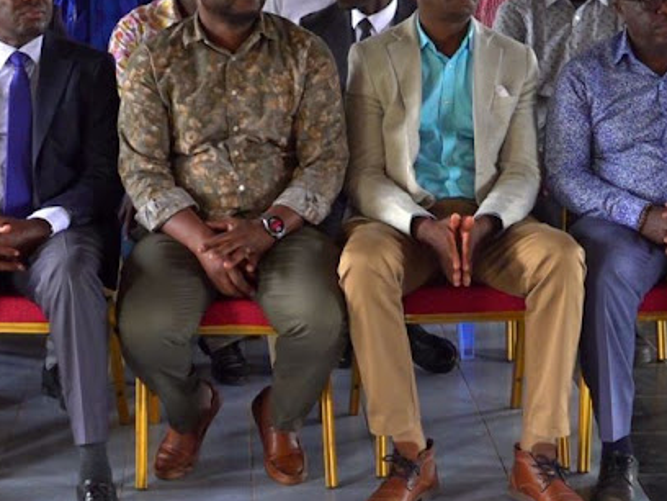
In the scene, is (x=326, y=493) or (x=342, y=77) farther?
(x=342, y=77)

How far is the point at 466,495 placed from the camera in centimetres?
378

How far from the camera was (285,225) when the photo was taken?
3807mm

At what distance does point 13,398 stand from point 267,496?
1.14 metres

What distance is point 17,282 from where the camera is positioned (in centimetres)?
386

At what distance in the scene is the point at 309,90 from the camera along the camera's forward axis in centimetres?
393

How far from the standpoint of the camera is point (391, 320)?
3.68 meters

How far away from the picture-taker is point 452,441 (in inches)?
163

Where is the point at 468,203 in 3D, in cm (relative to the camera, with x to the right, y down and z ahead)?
(37, -13, 402)

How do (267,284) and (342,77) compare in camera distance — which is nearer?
(267,284)

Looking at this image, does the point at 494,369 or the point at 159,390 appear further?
the point at 494,369

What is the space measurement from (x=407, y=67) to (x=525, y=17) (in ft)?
2.54

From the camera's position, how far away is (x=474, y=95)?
401cm

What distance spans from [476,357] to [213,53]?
1524mm

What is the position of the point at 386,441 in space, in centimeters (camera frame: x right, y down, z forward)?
(14, 51, 389)

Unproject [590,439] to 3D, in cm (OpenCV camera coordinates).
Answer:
(71, 52, 402)

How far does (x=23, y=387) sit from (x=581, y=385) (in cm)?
181

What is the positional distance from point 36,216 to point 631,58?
66.1 inches

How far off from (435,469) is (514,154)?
903mm

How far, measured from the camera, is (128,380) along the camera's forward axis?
470 cm

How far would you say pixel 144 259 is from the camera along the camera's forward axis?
3.79 m
